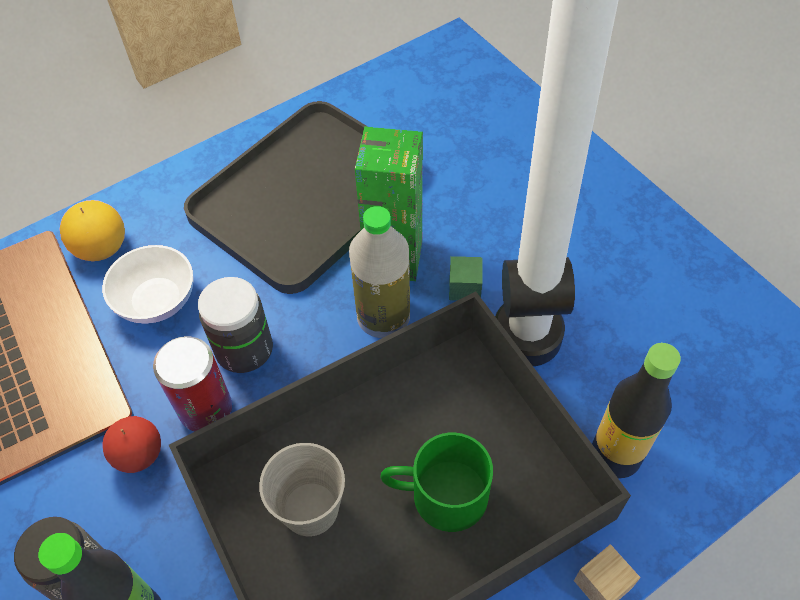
(1) Would the mug at pixel (447, 481) be more than 50 cm from the camera in this shot?
Solution: Yep.
(2) Would the surface at (650, 291) be more than 150 cm from the camera in this shot?
Solution: Nope.
(3) Would the bowl at pixel (148, 284) be more than 220 cm from the camera in this shot?
Solution: Nope.
(4) Would the cube at pixel (465, 276) be more than 200 cm from the camera in this shot?
Solution: Nope.
(5) Would the jar at pixel (235, 324) be more than 200 cm from the camera in this shot?
Solution: Nope.
